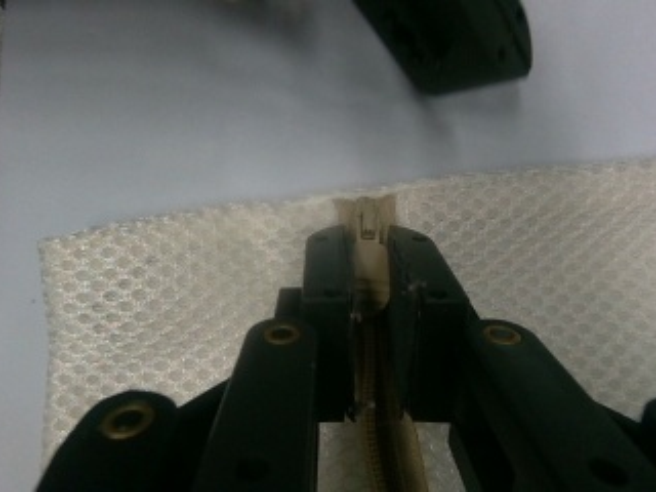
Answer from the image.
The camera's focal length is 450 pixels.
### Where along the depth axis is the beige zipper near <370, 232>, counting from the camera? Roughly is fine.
10 centimeters

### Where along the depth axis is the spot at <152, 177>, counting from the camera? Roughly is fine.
13 centimeters

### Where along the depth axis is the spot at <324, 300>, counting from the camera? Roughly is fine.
7 centimeters

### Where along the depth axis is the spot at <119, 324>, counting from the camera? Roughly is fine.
11 centimeters

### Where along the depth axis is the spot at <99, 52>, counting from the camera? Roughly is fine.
14 centimeters

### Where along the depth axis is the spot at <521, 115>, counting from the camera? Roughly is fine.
13 centimeters

